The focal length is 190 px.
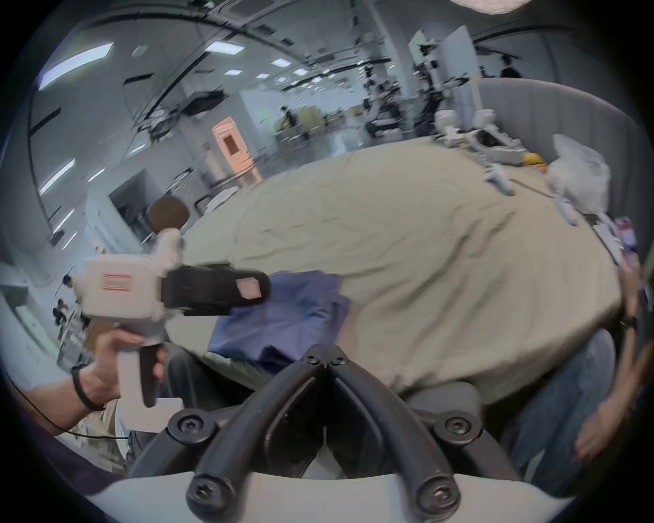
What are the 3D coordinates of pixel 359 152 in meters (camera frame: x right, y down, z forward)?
(0.184, -0.616, 0.965)

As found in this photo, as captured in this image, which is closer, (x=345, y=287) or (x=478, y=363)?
(x=478, y=363)

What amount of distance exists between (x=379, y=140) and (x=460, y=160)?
337.0cm

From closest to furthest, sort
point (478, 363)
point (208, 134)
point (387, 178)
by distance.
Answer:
point (478, 363) < point (387, 178) < point (208, 134)

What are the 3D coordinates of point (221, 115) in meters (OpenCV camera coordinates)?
(-3.925, -5.466, 5.157)

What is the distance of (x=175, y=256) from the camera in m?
0.169

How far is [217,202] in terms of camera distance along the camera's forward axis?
1217mm

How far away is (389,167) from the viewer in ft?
2.130

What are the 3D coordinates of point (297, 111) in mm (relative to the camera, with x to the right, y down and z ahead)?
(-1029, -5192, 5326)

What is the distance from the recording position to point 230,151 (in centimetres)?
608.5

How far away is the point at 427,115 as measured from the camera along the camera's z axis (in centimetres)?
187.9

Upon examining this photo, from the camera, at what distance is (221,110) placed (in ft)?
16.499

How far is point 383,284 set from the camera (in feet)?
0.964

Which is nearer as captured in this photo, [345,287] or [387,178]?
[345,287]

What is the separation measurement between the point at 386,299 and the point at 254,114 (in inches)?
311.58

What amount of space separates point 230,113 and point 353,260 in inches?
318.41

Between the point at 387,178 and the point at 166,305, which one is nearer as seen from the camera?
the point at 166,305

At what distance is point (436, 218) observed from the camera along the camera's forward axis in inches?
14.30

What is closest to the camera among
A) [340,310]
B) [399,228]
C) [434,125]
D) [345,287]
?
[340,310]

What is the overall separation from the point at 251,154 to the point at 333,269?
769.2cm

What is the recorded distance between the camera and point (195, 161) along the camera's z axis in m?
5.778

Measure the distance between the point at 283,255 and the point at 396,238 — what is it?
0.817 ft

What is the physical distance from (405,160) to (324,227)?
494 millimetres
